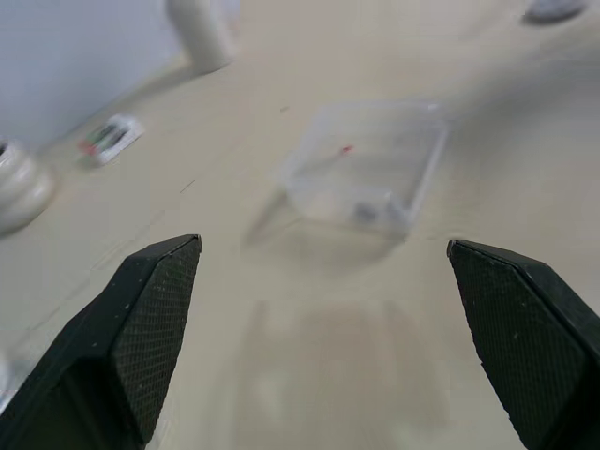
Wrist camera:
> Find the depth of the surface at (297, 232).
Around 0.295 m
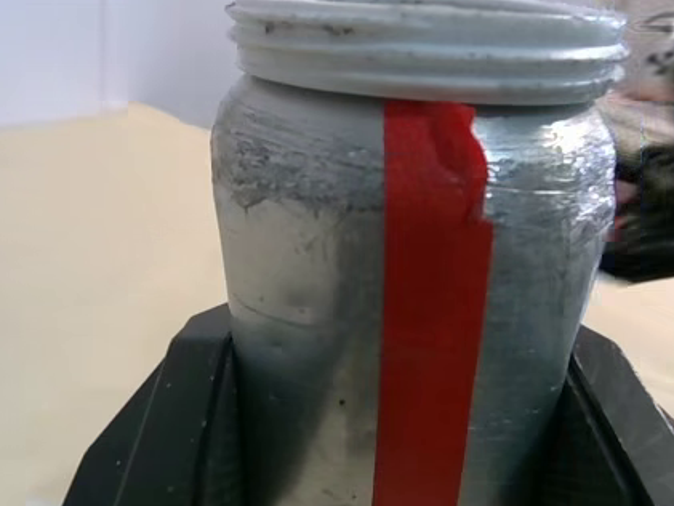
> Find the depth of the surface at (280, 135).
Around 0.063 m
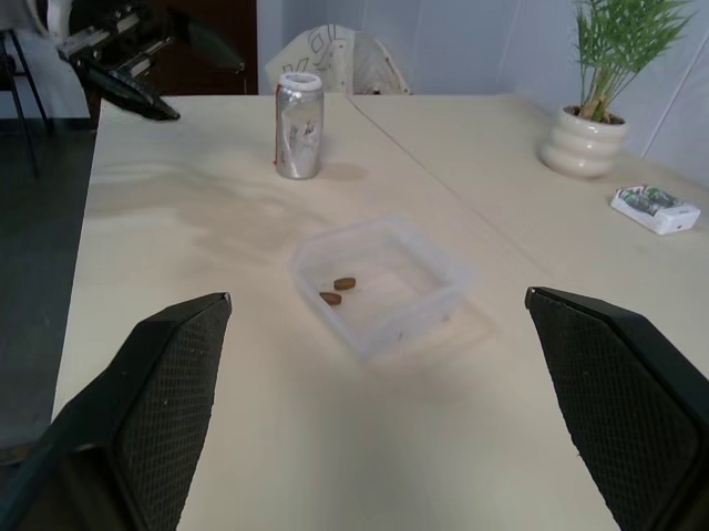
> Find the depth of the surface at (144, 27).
Around 0.303 m
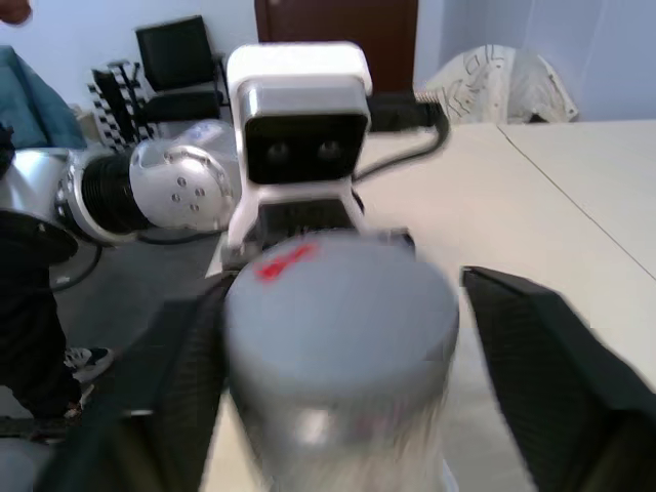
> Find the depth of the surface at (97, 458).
Around 0.055 m
